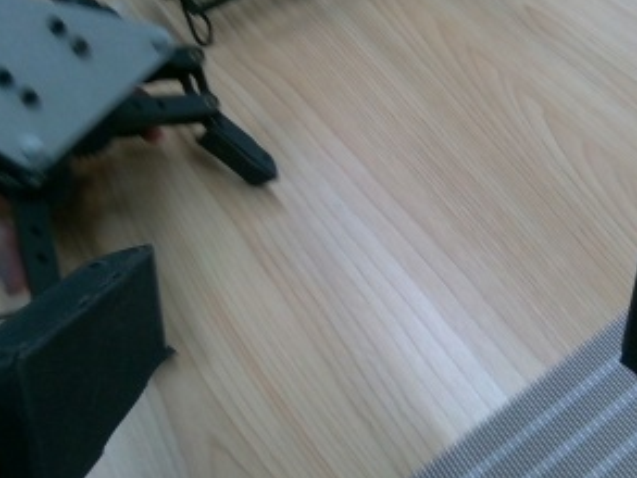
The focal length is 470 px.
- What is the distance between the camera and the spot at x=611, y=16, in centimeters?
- 28.5 centimeters
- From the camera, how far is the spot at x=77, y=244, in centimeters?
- 25.0 centimeters
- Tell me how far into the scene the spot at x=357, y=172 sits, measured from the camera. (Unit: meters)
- 0.251 meters
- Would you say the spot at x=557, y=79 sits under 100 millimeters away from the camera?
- Nope
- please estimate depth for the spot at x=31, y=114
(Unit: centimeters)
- 13.6 centimeters
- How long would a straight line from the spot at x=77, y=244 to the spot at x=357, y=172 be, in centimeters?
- 15.0 centimeters
